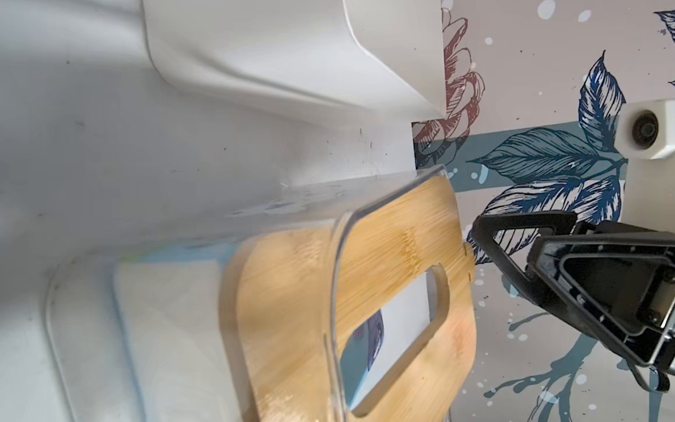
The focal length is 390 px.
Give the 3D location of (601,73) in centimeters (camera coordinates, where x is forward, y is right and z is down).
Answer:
(55.9, 37.8, -18.2)

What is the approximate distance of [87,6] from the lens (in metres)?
0.158

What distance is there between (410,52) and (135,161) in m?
0.245

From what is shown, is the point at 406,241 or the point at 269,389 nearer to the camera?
the point at 269,389

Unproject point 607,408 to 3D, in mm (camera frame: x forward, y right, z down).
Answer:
(636, 470, 322)

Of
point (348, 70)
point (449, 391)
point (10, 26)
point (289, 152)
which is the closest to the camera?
point (10, 26)

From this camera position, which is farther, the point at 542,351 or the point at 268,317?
the point at 542,351

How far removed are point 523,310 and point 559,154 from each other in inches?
10.05

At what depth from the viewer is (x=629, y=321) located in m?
0.193

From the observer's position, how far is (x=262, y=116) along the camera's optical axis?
0.840ft

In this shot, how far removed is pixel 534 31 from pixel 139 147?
1.969 feet

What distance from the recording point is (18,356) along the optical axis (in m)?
0.125

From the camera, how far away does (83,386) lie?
0.438 ft

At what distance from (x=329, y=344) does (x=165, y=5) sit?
0.147 m

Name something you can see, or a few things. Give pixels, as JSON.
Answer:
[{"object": "clear walls", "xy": [179, 325]}]

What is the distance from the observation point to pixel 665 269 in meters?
0.192

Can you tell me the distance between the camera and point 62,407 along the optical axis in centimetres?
13.4

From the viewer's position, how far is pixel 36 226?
13.4 cm
